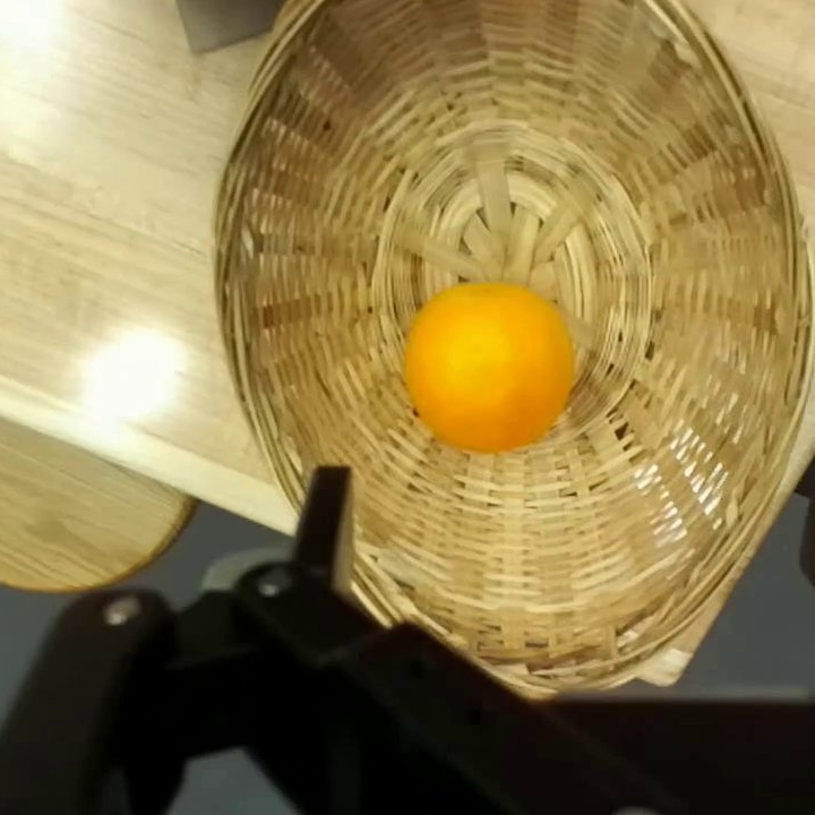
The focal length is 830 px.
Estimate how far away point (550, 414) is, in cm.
26.4
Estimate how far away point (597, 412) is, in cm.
29.9
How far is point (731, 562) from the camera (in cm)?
25.0
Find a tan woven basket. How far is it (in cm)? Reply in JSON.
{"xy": [520, 539], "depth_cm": 29.7}
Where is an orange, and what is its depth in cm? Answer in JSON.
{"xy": [490, 369], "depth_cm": 25.0}
